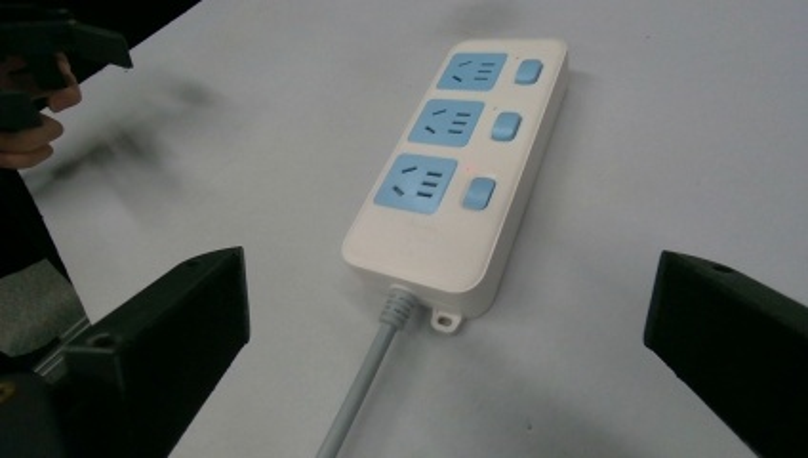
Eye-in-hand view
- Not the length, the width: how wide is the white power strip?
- 7.4 centimeters
